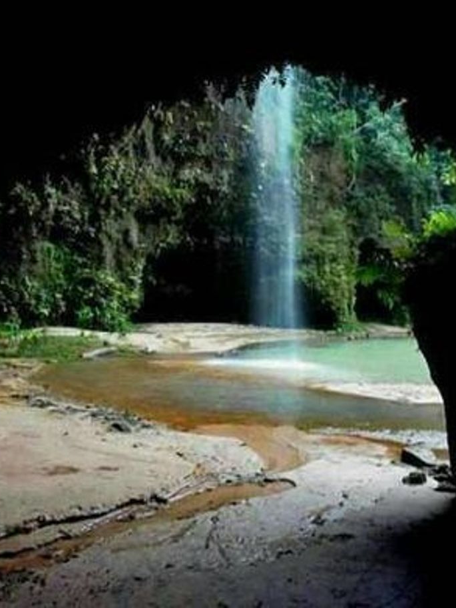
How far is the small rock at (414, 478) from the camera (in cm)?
573.4
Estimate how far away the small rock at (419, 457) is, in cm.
656.4
